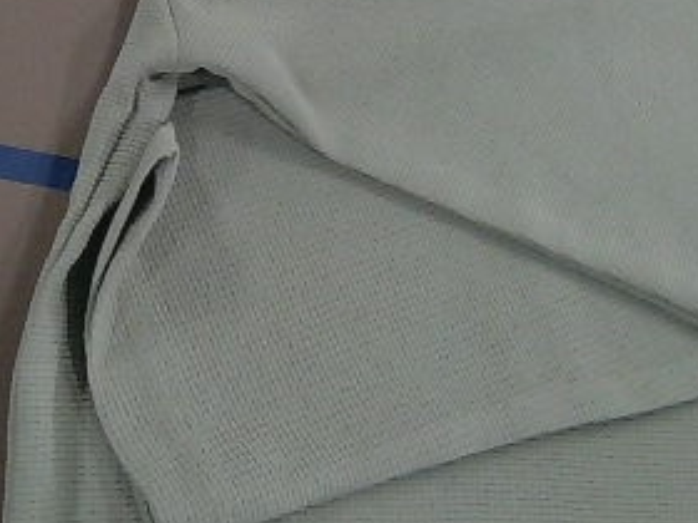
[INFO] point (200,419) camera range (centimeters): 32.4
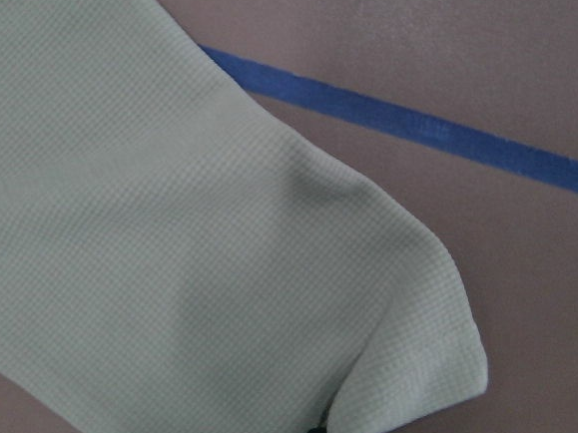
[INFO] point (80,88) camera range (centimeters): 15.8
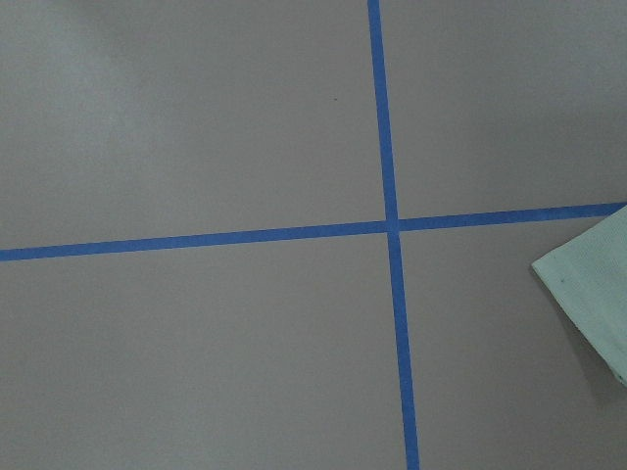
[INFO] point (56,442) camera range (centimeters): 38.6
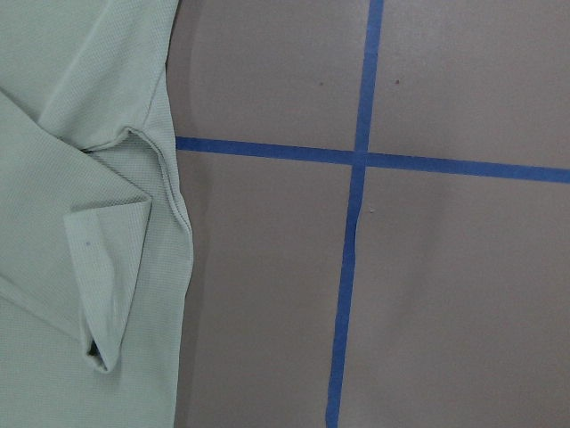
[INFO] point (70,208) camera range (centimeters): 31.4
